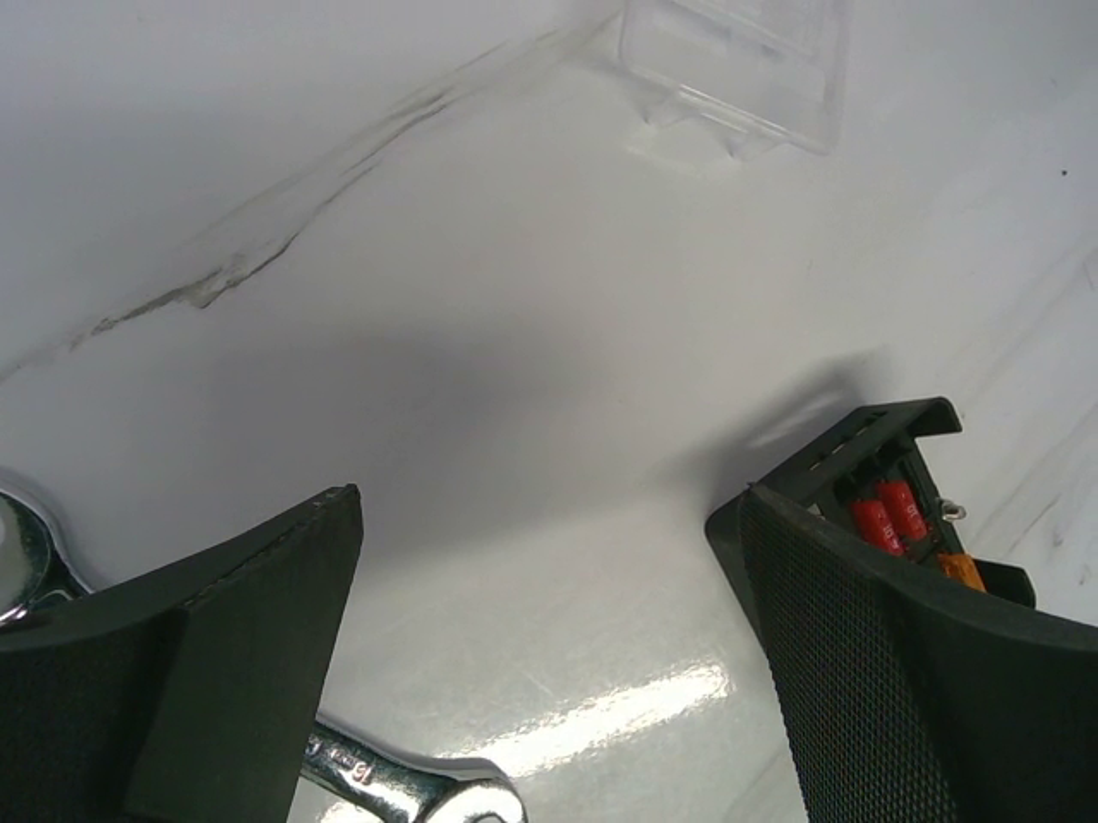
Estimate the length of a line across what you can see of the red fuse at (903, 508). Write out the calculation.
Real size ≈ 2.0 cm
Edge pixels: (890, 482), (918, 539)
Size in the image = √((918 − 890)² + (539 − 482)²) = 64 px
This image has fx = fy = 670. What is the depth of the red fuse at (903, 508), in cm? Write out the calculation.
Distance from the camera = focal length × real size / size in the image = 670 × 2.0 / 64 = 20.9 cm
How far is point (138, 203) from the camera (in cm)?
16.9
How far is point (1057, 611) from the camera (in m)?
0.28
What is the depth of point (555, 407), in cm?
20.6
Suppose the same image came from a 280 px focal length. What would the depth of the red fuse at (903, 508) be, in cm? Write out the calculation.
Distance from the camera = focal length × real size / size in the image = 280 × 2.0 / 64 = 8.8 cm
